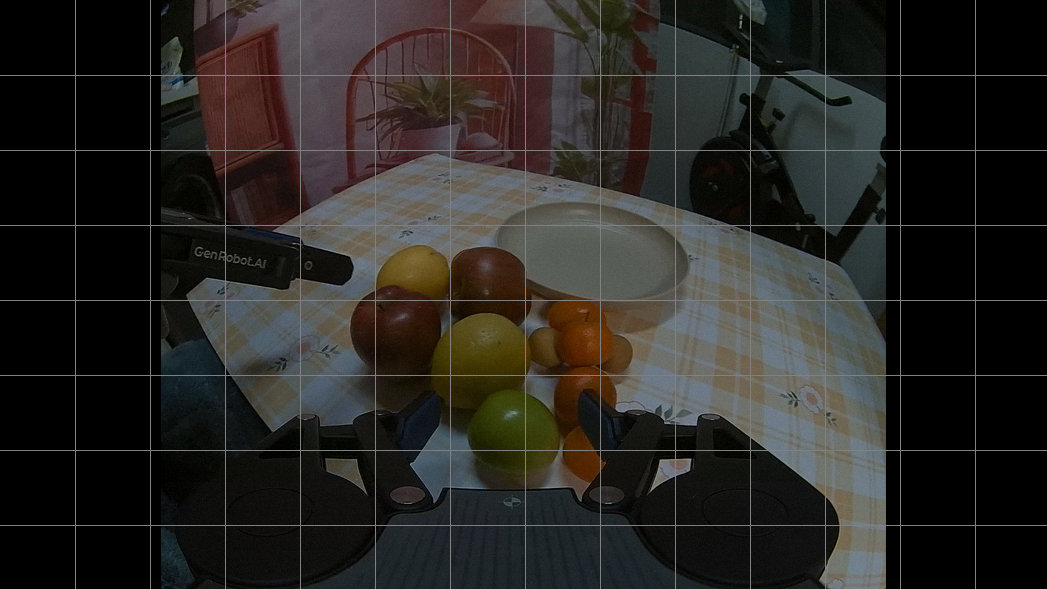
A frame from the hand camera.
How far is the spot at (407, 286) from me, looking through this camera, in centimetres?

25.1 cm.

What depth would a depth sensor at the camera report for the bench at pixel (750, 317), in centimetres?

27.5 cm.

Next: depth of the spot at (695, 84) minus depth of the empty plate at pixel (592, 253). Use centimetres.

75.0 cm.

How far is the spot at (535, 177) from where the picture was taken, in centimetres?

55.4 cm.

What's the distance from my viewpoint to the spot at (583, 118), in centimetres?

83.0 cm.

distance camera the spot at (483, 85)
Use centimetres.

67.1 cm.

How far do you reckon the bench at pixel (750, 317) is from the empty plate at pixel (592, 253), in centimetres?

18.3 cm.

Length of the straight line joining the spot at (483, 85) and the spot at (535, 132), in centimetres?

20.3 cm.

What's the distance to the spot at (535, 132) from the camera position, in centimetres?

81.4 cm.

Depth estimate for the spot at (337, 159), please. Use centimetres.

64.2 cm.

